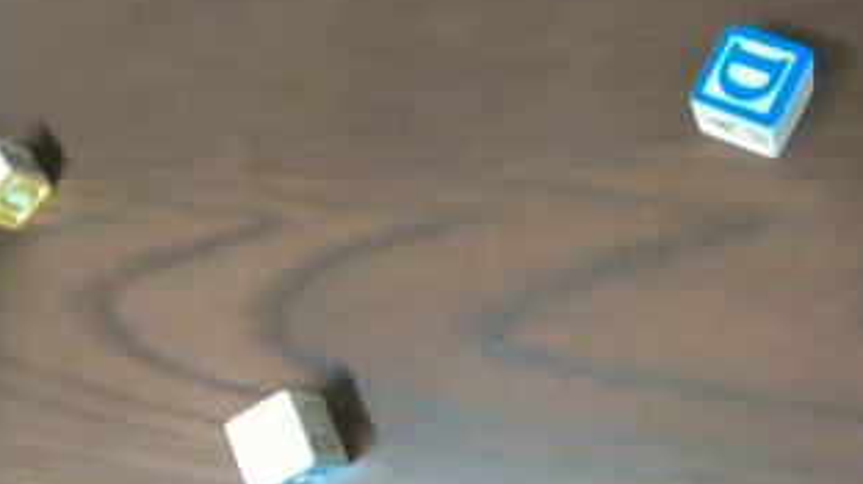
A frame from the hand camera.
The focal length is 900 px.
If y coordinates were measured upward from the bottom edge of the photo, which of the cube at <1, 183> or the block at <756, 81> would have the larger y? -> the block
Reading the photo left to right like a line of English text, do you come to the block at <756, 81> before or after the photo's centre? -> after
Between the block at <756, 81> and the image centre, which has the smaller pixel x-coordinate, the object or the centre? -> the centre
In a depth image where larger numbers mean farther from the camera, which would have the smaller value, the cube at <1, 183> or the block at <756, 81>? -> the block
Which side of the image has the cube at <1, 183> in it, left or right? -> left
